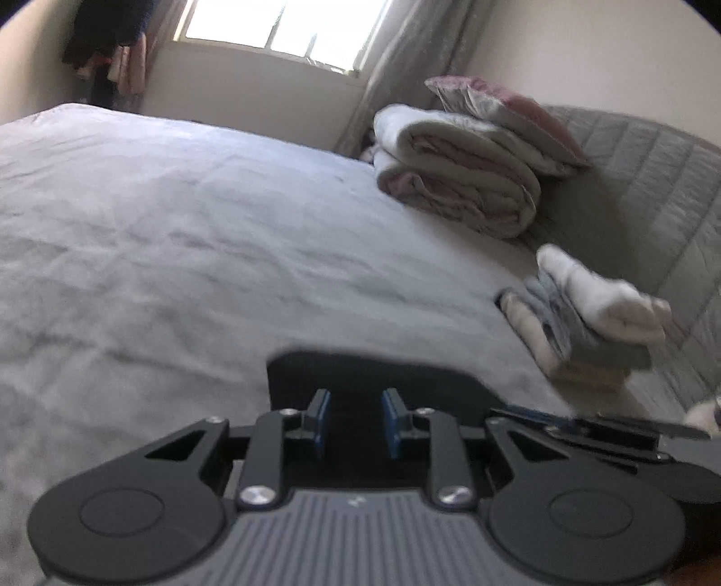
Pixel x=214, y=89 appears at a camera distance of 66.7 inches.
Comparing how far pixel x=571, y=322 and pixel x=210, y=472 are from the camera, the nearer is pixel x=210, y=472.
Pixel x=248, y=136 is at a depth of 41.7 inches.
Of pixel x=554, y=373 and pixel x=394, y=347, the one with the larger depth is pixel x=554, y=373.
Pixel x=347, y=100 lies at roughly 75.6 inches from the camera.
